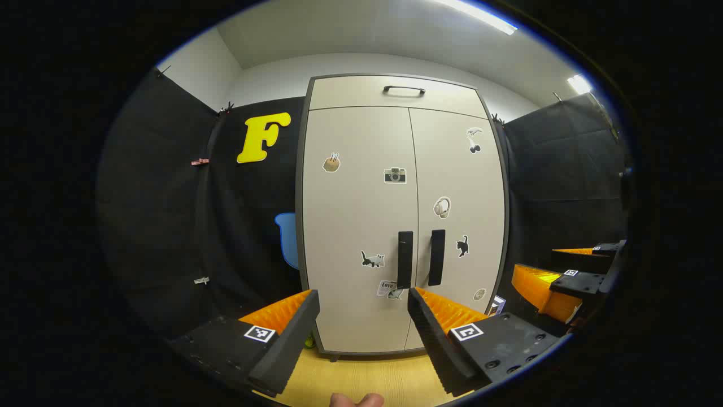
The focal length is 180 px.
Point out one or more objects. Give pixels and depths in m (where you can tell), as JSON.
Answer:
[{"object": "beige double-door shoe cabinet", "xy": [395, 169], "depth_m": 0.388}, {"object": "black bar handle", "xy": [405, 87], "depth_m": 0.385}, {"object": "wooden floor", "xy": [367, 379]}]

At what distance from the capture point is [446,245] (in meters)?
0.373

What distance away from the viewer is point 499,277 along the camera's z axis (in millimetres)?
357

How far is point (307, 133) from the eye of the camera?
393mm

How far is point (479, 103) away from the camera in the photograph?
0.373m

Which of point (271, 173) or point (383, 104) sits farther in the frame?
point (271, 173)

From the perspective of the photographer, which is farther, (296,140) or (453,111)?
(296,140)

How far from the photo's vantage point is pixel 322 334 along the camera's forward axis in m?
0.385

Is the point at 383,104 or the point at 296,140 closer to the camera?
the point at 383,104

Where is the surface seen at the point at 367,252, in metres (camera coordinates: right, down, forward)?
(0.016, 0.115, 0.384)

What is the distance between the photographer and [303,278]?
1.255ft

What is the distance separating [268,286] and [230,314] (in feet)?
1.441

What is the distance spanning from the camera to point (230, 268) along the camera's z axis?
0.733m

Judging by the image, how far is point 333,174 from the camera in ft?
1.276

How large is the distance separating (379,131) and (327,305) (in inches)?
19.58

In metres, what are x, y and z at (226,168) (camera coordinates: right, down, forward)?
(-0.701, -0.224, 0.742)

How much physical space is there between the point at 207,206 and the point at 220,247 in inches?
10.06

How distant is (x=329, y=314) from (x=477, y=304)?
16.44 inches
